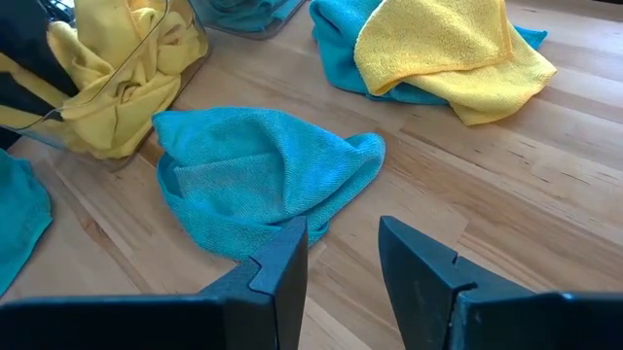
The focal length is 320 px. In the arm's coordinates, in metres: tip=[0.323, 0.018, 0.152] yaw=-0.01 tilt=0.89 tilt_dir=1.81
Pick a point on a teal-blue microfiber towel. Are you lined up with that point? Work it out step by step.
Teal-blue microfiber towel: pixel (256, 169)
Spot straight below the gripper: (391, 293)
Error right in the image ~ -0.117 m
Error up in the image ~ 0.116 m
Image right, in the arm's axes = (cos(yaw), sin(yaw)) = (cos(-0.01), sin(-0.01)) = (1.000, -0.010)
Image up, in the arm's axes = (-sin(yaw), cos(yaw)) = (0.010, 1.000)
Move = error right * image right + error up * image up = -0.117 * (1.000, -0.010) + 0.116 * (0.010, 1.000) = (-0.116, 0.117) m
Goal = tip + move = (0.323, 0.018) + (-0.116, 0.117) = (0.207, 0.135) m
Length of the move = sqrt((-0.116)**2 + 0.117**2) = 0.165 m
Lined up (within 0.02 m)? 0.165 >= 0.02, so no
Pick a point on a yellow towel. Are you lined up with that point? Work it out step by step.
Yellow towel: pixel (444, 45)
Spot straight below the gripper: (391, 293)
Error right in the image ~ 0.074 m
Error up in the image ~ 0.210 m
Image right, in the arm's axes = (cos(yaw), sin(yaw)) = (cos(-0.01), sin(-0.01)) = (1.000, -0.010)
Image up, in the arm's axes = (-sin(yaw), cos(yaw)) = (0.010, 1.000)
Move = error right * image right + error up * image up = 0.074 * (1.000, -0.010) + 0.210 * (0.010, 1.000) = (0.076, 0.209) m
Goal = tip + move = (0.323, 0.018) + (0.076, 0.209) = (0.399, 0.227) m
Length of the move = sqrt(0.076**2 + 0.209**2) = 0.222 m
Lined up (within 0.02 m)? 0.222 >= 0.02, so no
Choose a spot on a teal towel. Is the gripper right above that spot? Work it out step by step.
Teal towel: pixel (341, 16)
Spot straight below the gripper: (391, 293)
Error right in the image ~ -0.020 m
Error up in the image ~ 0.268 m
Image right, in the arm's axes = (cos(yaw), sin(yaw)) = (cos(-0.01), sin(-0.01)) = (1.000, -0.010)
Image up, in the arm's axes = (-sin(yaw), cos(yaw)) = (0.010, 1.000)
Move = error right * image right + error up * image up = -0.020 * (1.000, -0.010) + 0.268 * (0.010, 1.000) = (-0.017, 0.268) m
Goal = tip + move = (0.323, 0.018) + (-0.017, 0.268) = (0.306, 0.286) m
Length of the move = sqrt((-0.017)**2 + 0.268**2) = 0.269 m
Lined up (within 0.02 m)? 0.269 >= 0.02, so no
